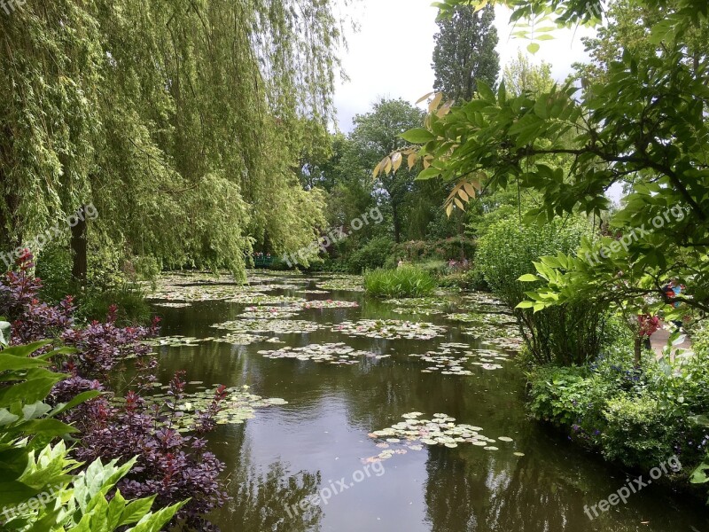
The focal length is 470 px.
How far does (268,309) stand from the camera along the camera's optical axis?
1150 cm

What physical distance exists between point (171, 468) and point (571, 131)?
2.03m

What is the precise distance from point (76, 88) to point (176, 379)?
1938 millimetres

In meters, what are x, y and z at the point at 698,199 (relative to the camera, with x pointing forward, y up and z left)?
(1.01, 0.14, -0.73)

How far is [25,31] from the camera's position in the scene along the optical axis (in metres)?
2.81

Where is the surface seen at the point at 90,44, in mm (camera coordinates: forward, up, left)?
(3133, 1469, 1752)

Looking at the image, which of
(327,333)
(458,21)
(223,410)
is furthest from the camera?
(458,21)

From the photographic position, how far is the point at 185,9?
4609mm

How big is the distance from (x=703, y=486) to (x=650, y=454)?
0.33 meters

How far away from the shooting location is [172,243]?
17.9 feet

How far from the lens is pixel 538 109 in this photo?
0.92m

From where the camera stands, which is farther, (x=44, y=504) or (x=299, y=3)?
(x=299, y=3)

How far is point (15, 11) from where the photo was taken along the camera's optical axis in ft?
9.21

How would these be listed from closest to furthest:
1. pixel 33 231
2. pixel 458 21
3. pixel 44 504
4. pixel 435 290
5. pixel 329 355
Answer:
pixel 44 504
pixel 33 231
pixel 329 355
pixel 435 290
pixel 458 21

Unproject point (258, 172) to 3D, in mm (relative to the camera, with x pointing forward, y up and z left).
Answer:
(5812, 1153, 1185)

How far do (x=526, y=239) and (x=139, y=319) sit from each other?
5868 mm

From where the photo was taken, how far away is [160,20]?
469 cm

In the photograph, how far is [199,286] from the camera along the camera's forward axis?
1711 centimetres

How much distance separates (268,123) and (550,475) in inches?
193

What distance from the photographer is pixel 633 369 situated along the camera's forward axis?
13.1 feet

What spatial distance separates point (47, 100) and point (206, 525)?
101 inches

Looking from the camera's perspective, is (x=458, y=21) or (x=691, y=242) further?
(x=458, y=21)

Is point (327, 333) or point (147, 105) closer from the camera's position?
point (147, 105)
